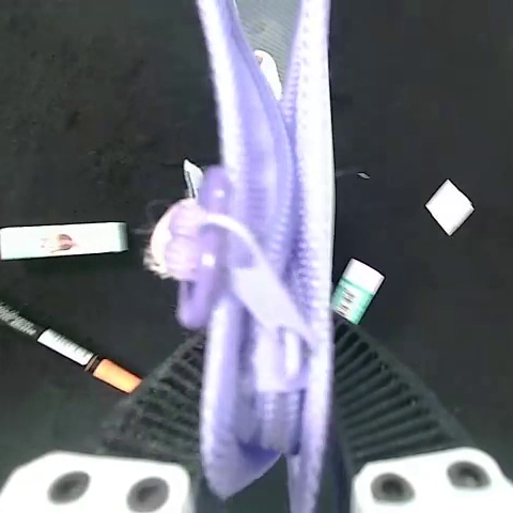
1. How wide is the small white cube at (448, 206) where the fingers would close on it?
2.7 centimeters
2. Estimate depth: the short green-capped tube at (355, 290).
28.9 centimeters
